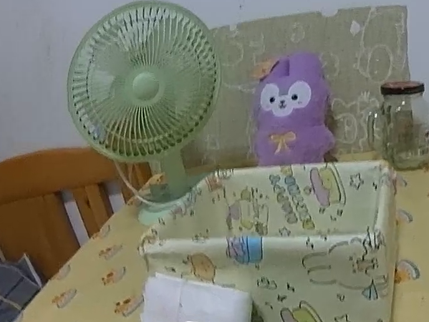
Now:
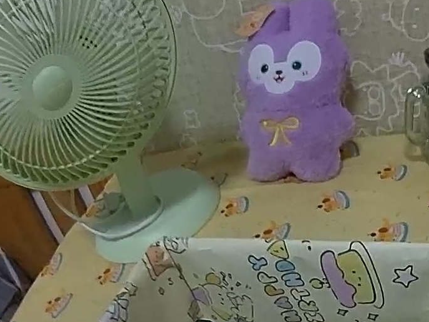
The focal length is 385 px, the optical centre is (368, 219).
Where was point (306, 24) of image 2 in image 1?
[300, 70]
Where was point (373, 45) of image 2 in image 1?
[347, 87]
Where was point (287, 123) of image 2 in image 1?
[287, 136]
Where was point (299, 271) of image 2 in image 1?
[298, 183]
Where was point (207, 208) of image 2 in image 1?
hidden
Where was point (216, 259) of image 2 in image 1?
[249, 179]
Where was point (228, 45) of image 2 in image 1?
[244, 86]
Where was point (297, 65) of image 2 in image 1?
[294, 97]
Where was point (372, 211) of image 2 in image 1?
hidden
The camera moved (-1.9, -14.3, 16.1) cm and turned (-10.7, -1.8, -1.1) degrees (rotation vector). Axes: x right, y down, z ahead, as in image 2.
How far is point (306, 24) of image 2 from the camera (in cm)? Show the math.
Same point in image 1: (300, 70)
Lens distortion: too large to triangulate
Depth by eye ≈ 40.9 cm
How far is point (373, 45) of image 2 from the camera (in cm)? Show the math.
Same point in image 1: (347, 87)
Lens distortion: too large to triangulate
Depth by eye ≈ 47.2 cm
